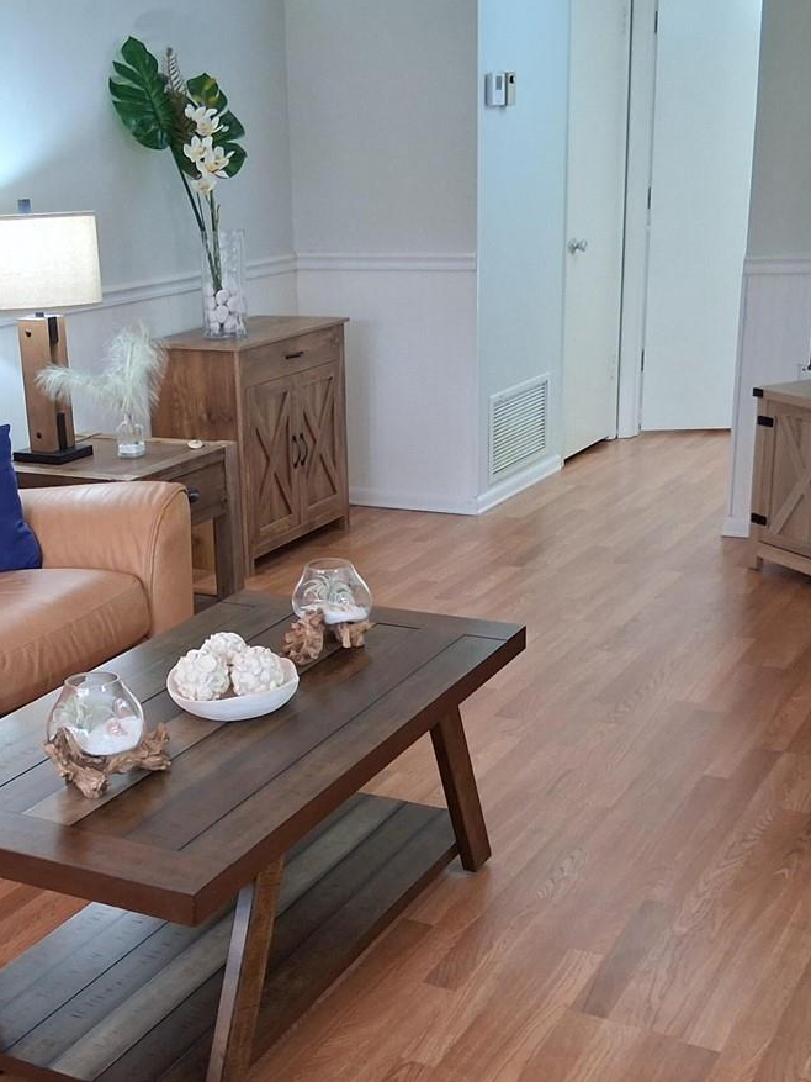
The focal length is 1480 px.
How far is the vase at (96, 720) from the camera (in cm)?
230.3
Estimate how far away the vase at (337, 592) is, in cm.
287.9
